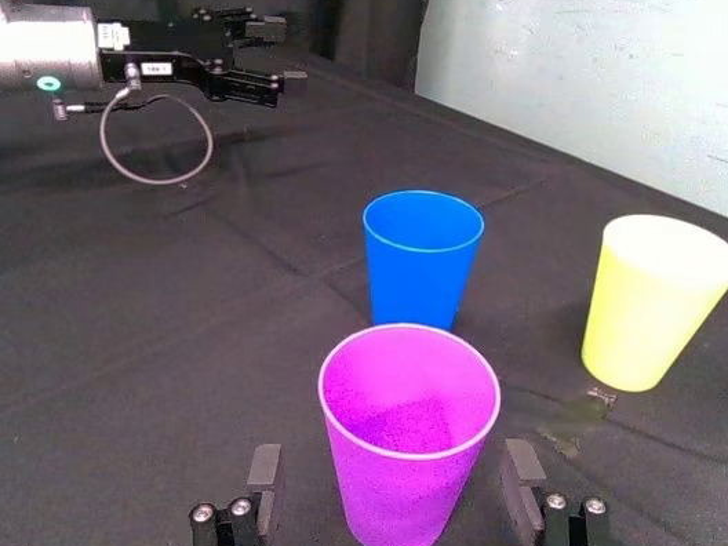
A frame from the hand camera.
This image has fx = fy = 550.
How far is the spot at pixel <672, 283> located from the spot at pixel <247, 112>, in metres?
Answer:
0.52 m.
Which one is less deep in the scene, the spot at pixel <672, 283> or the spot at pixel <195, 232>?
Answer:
The spot at pixel <672, 283>.
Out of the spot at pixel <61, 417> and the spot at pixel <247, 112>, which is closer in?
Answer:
The spot at pixel <61, 417>.
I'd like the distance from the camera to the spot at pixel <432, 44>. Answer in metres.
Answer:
1.03 m.
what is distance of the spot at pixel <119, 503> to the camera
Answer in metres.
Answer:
0.24 m.
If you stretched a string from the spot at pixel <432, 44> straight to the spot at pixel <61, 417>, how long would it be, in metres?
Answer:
0.95 m.
